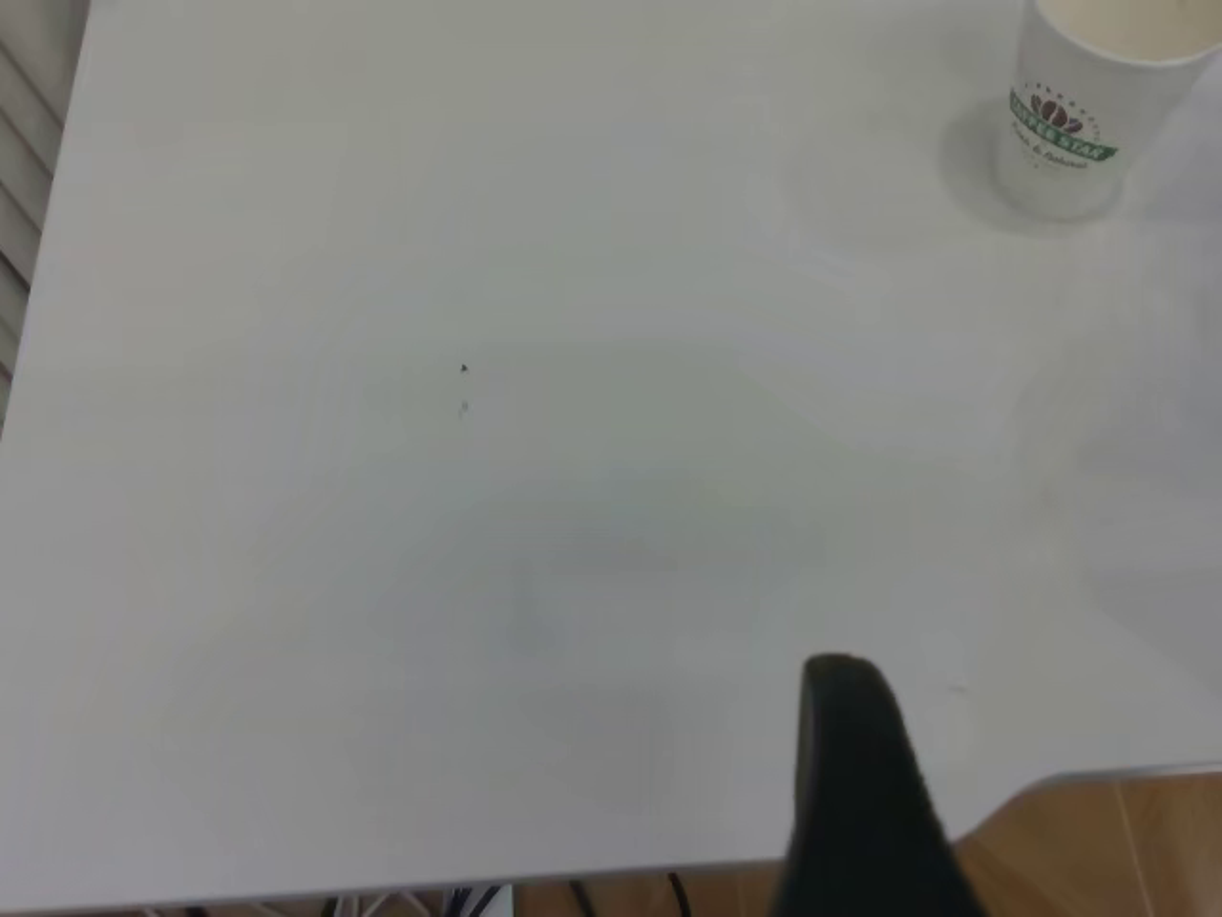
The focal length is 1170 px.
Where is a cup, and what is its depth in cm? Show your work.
Position in the image: (1089, 104)
Endpoints: (1012, 84), (1165, 115)
Apparent span = √((1165 − 1012)² + (115 − 84)²) = 156 px
Real span ≈ 6.5 cm
Depth = focal length × real span ÷ apparent span = 1170 × 6.5 ÷ 156 = 48.8 cm
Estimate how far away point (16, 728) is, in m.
0.485
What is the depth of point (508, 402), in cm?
54.4
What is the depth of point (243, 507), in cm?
52.4
